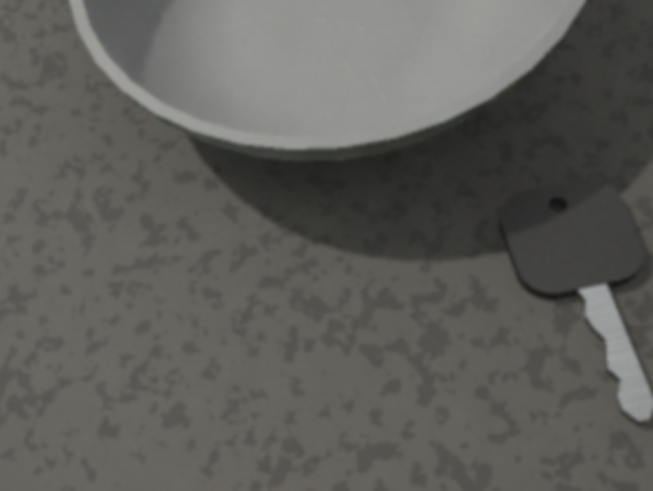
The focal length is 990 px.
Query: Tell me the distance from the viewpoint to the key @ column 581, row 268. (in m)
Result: 0.224 m
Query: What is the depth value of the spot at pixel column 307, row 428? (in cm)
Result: 21.2 cm
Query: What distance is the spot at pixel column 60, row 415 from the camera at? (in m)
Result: 0.216 m
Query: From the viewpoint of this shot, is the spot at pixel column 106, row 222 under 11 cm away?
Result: no
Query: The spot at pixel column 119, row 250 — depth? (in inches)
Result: 9.3 in
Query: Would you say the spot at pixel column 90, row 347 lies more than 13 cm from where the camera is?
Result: yes
